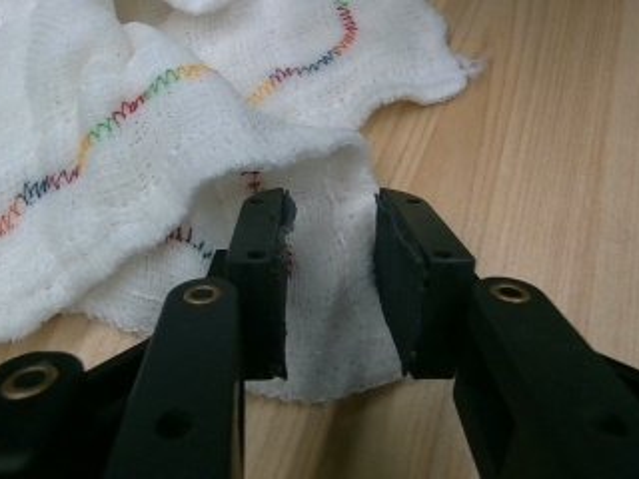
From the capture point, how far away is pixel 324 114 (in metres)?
0.13

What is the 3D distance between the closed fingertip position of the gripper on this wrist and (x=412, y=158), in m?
0.04

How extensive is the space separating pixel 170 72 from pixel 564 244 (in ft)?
0.35

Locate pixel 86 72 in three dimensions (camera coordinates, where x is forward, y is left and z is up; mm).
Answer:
(105, 58, 41)

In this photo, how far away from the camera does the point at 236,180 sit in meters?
0.10

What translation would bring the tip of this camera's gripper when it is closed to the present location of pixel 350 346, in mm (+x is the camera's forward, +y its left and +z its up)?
(-5, -7, -30)

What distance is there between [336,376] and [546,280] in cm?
5.7

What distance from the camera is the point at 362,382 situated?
10.0 centimetres

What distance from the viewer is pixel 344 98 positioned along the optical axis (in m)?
0.13

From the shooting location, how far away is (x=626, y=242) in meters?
0.11

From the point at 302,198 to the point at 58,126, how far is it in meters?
0.06

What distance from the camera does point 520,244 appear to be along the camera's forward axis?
4.46 inches

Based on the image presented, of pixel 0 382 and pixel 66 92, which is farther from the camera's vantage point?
pixel 66 92

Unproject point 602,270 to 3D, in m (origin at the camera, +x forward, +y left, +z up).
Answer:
(0.110, -0.071, -0.008)

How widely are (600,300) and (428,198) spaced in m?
0.05

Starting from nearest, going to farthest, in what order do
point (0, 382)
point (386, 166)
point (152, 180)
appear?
point (0, 382)
point (152, 180)
point (386, 166)

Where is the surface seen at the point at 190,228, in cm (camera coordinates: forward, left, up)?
(9.2, 2.8, 0.2)

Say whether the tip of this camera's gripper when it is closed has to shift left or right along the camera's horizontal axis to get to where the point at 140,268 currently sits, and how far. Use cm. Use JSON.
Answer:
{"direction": "left", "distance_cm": 3.9}

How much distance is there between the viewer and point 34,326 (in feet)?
0.31

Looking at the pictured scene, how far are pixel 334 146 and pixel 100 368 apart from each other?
0.06 m

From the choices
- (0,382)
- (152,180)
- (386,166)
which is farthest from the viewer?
(386,166)

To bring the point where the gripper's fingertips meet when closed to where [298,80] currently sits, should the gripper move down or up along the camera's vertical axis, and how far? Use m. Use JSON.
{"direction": "up", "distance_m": 0.044}

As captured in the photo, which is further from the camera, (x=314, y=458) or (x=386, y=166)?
(x=386, y=166)

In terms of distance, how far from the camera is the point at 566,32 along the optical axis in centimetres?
14.3

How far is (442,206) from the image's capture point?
118 millimetres

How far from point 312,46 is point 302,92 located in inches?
0.75

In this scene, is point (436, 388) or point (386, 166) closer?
point (436, 388)
